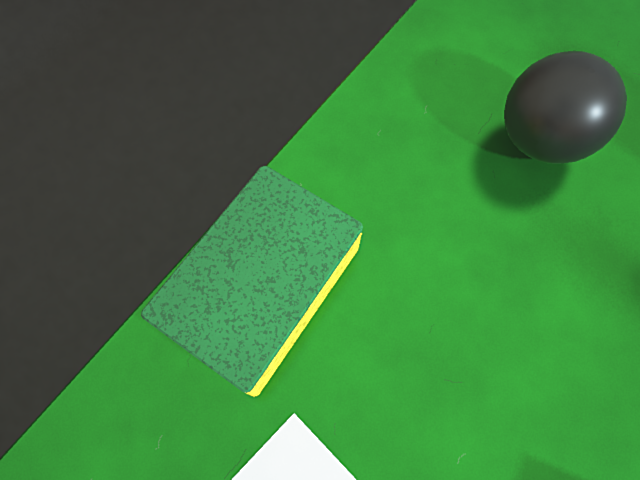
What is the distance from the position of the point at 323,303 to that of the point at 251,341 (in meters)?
0.058

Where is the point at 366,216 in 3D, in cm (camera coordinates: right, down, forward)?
(3.0, -1.5, 29.6)

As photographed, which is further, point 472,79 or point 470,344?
point 472,79

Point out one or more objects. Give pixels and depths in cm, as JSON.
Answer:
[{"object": "sponge", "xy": [255, 279], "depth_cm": 24.3}]

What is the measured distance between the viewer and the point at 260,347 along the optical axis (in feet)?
0.755

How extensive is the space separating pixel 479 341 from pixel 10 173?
1.213m

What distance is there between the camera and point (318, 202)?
0.853 feet

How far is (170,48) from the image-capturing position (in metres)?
1.263

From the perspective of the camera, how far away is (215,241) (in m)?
0.251

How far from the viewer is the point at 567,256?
0.938 ft

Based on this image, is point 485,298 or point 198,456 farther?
point 485,298

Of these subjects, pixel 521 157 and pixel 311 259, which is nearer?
pixel 311 259

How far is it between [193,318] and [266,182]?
85mm

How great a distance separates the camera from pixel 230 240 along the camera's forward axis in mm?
251

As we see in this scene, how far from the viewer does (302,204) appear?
259mm

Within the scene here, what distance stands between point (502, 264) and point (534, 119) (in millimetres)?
87

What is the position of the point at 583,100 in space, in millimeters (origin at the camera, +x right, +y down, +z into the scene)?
(144, -76, 254)

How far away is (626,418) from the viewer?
0.251 meters
